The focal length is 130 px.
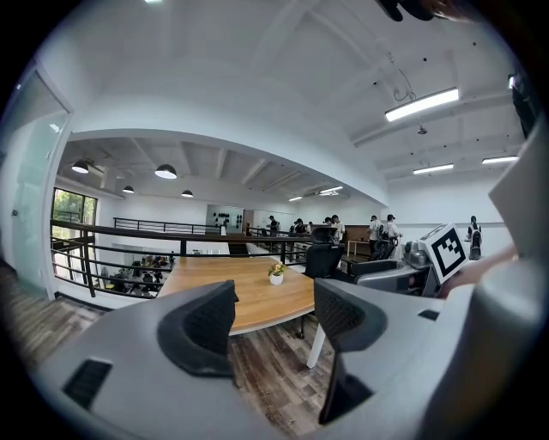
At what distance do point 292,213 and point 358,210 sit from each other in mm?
3012

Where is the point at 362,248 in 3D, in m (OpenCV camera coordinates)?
(3.665, 1.250, 4.725)

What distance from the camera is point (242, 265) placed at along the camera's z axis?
1115mm

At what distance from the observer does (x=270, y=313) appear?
19.80 inches

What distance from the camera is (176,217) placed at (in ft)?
16.650

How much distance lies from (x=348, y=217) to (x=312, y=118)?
456.2cm

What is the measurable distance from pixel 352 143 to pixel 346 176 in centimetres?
127.8

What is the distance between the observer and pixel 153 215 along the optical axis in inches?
179.35

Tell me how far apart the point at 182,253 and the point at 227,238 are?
0.531 m

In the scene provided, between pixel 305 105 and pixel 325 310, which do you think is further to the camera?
pixel 305 105

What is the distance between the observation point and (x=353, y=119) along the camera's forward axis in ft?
7.201

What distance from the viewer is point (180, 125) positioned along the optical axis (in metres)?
1.132

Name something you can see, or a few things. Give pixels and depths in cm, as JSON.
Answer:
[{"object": "table", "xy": [257, 301], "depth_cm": 59.1}]

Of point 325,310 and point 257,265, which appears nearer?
point 325,310

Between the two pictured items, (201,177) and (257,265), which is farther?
(201,177)

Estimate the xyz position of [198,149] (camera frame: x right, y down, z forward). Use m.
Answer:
(-2.468, -2.271, 3.563)

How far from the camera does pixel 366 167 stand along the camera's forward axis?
3.227 meters

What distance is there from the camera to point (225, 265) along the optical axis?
1.066m
